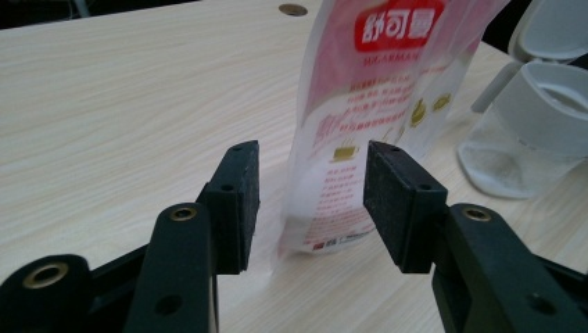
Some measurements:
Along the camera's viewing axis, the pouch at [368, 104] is 13.8 cm out.
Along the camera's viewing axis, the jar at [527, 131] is 23.7 cm out.
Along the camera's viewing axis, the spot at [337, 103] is 13.1 cm out.
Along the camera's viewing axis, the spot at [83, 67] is 33.6 cm out.
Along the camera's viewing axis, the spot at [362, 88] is 13.1 cm out.
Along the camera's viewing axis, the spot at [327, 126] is 13.8 cm out.
